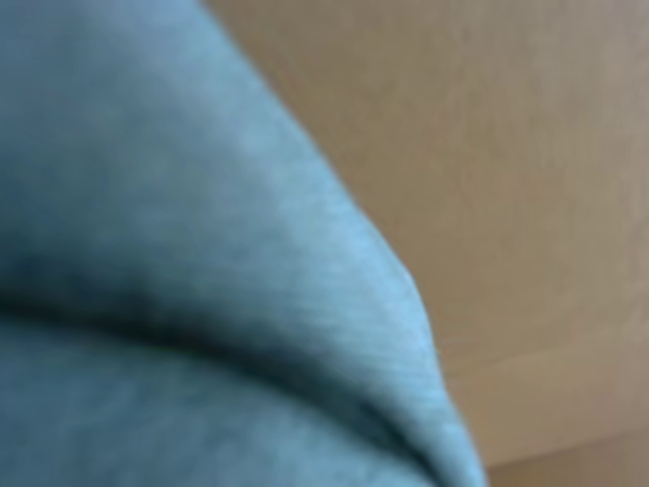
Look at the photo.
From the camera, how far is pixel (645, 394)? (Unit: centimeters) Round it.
72 cm
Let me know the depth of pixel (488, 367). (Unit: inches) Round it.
22 in
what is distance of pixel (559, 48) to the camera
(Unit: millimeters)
208 mm
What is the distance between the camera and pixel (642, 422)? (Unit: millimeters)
889 mm
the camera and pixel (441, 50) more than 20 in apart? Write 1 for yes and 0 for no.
0
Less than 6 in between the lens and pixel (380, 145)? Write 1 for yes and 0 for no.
0
